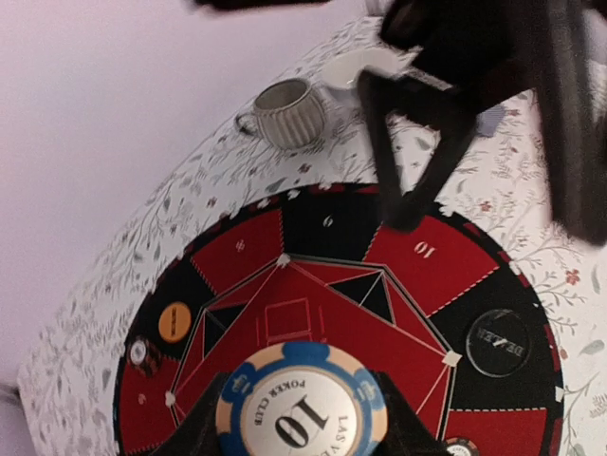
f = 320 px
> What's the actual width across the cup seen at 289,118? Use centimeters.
Just about 9.7 centimeters.
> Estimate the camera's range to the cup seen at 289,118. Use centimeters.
It's roughly 40.1 centimeters from the lens.
